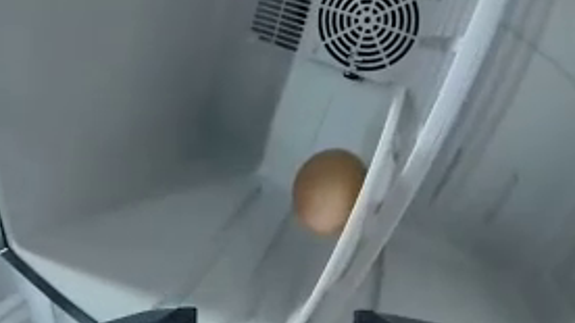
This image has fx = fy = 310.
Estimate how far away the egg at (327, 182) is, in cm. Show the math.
True size ≈ 4.7 cm
Endpoints: (308, 229), (342, 148)
Size in pixels = √((342 − 308)² + (229 − 148)²) = 88 px
Depth = focal length × true size / size in pixels = 310 × 4.7 / 88 = 16.6 cm
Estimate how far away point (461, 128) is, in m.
0.24
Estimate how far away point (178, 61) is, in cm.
25.4
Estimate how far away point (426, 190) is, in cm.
27.3
